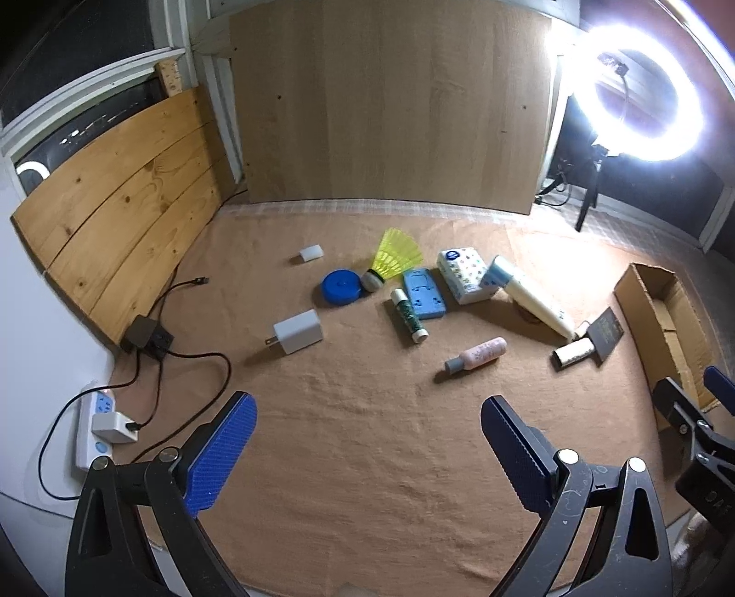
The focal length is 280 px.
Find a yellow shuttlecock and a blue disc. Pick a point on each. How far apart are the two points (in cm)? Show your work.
Yellow shuttlecock: at (399, 253), depth ≈ 34.7 cm
Blue disc: at (340, 287), depth ≈ 35.5 cm
Difference in the image plane ≈ 8.5 cm
Depth difference = 35.5 - 34.7 = 0.8 cm
Distance = sqrt(difference in the image plane^2 + depth difference^2) = sqrt(8.5^2 + 0.8^2) = 8.5 cm
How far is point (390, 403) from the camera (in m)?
0.28
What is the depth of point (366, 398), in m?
0.28
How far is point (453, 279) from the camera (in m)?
0.35
